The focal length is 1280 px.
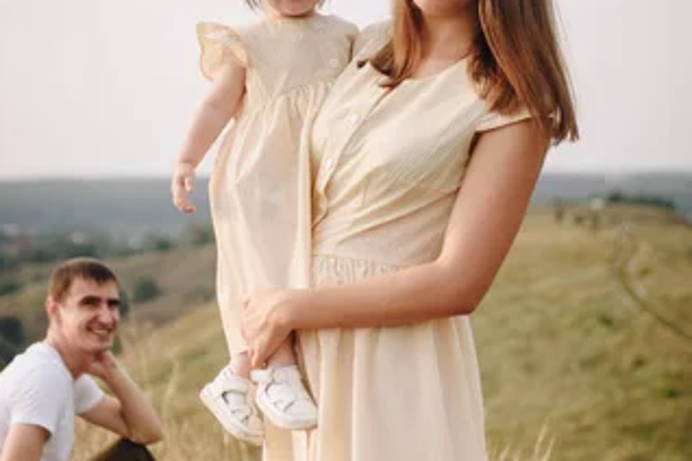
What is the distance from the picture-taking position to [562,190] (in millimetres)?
10358

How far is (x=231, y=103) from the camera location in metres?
2.49

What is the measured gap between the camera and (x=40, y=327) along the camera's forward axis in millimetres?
9366

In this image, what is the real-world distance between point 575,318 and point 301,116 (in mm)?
6556

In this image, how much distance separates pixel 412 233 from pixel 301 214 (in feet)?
0.63

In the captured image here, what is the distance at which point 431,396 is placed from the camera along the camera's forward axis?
80.4 inches

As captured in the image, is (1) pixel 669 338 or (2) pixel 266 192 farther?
(1) pixel 669 338

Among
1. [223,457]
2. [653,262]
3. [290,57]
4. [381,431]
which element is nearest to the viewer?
[381,431]

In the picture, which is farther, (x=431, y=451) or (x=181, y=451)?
(x=181, y=451)

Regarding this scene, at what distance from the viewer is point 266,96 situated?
2.39 metres

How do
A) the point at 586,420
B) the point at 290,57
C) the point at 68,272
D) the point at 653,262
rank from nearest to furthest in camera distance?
1. the point at 290,57
2. the point at 68,272
3. the point at 586,420
4. the point at 653,262

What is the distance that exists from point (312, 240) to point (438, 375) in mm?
305

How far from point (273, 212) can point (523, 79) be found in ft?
1.61

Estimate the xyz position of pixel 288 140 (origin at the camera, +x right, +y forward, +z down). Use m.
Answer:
(-0.10, 2.30, -0.16)

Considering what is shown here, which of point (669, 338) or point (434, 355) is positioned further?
point (669, 338)

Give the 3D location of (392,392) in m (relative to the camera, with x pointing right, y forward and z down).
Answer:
(0.07, 2.04, 0.26)

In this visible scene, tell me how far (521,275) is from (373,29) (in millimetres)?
6914

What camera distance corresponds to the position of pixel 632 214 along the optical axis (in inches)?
391

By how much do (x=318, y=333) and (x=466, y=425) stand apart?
28cm

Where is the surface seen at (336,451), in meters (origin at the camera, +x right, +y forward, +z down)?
(-0.02, 2.07, 0.35)

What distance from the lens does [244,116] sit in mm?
2384

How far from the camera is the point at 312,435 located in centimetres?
209

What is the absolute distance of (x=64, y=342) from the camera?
3940mm
